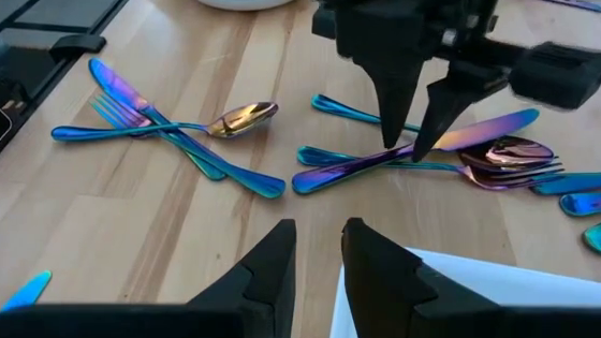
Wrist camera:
Work out how far pixel [110, 87] is from pixel [123, 132].
a. 23mm
b. 74mm
c. 34mm
d. 50mm
b. 74mm

farther from camera: pixel [123, 132] or pixel [390, 298]?
a. pixel [390, 298]
b. pixel [123, 132]
b. pixel [123, 132]

Which of pixel [199, 30] or pixel [110, 87] is the shorter distance from the camera?
a. pixel [199, 30]
b. pixel [110, 87]
b. pixel [110, 87]

